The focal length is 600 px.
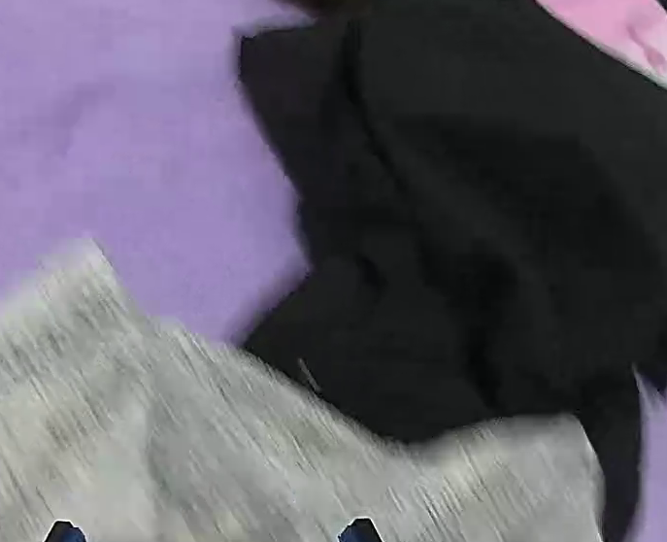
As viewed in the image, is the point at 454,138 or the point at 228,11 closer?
the point at 454,138

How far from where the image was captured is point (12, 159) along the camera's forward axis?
15.04 inches

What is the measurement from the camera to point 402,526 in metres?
0.252

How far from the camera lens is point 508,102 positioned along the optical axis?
0.423 metres

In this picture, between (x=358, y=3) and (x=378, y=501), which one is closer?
(x=378, y=501)

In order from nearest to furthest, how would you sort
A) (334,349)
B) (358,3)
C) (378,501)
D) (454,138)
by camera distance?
(378,501)
(334,349)
(454,138)
(358,3)

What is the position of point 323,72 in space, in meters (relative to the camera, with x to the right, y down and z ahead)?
(-0.002, -0.154, 0.448)

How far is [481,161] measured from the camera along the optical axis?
0.397 m

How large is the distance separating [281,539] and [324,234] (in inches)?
8.18

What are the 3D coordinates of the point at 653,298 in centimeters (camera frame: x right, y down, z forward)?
(22.0, 0.8, 36.9)

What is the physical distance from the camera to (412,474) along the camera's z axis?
268mm

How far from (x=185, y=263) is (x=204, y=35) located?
0.905 ft

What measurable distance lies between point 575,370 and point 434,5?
341 mm

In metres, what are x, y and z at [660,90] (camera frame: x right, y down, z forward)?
(0.324, -0.188, 0.508)

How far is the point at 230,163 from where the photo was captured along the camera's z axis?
44.9cm

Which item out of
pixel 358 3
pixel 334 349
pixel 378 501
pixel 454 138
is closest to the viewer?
pixel 378 501

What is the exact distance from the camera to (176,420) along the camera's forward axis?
286mm

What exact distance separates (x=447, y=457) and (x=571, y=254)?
0.174 meters

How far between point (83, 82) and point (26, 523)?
0.369 metres

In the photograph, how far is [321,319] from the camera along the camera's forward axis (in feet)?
1.097

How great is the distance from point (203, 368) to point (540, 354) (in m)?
0.184

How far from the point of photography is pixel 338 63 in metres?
0.454

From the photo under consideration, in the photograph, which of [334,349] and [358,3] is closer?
[334,349]
